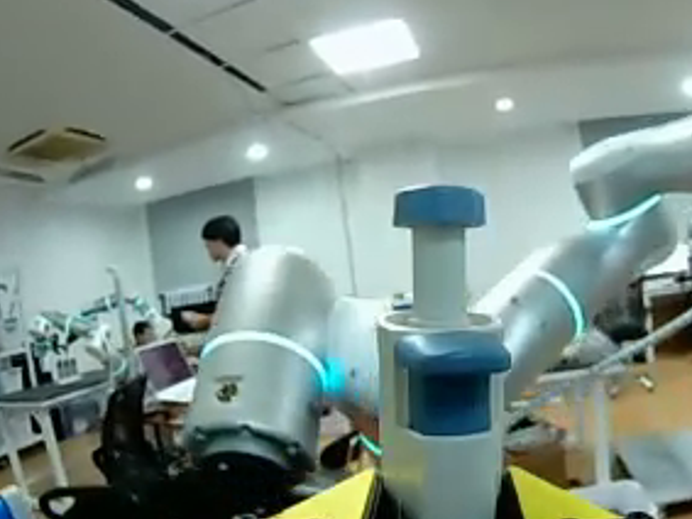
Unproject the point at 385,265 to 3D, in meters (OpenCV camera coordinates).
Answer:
(0.400, 0.064, 5.315)

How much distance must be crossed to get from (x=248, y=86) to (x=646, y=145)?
3.434 m

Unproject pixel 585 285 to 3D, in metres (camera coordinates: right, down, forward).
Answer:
(0.248, 0.026, 0.500)

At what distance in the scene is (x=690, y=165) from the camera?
45.6 centimetres

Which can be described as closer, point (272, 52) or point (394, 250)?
point (272, 52)

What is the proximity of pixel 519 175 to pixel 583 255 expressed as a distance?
487.7cm

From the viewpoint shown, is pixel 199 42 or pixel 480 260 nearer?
pixel 199 42

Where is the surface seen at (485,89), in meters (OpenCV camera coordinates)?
(1.063, -1.356, 3.843)

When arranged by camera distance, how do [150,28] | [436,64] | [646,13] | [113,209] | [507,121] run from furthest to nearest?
[113,209] > [507,121] > [436,64] > [646,13] > [150,28]

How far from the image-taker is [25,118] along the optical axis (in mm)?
3104

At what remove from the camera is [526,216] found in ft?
16.536

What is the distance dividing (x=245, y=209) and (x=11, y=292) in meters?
2.870

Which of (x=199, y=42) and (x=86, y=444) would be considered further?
(x=86, y=444)

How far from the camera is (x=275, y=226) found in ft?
19.366

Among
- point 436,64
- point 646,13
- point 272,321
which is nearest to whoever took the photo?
point 272,321

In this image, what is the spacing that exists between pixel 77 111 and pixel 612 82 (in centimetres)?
419.5

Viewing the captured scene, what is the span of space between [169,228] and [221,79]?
3418 millimetres

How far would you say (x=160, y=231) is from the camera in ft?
21.073

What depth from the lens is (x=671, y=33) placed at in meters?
2.939

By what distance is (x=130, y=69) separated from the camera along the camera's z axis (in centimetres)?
287.9

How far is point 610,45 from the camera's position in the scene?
3251 millimetres

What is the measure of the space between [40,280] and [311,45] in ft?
12.172

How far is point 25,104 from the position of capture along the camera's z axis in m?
2.887
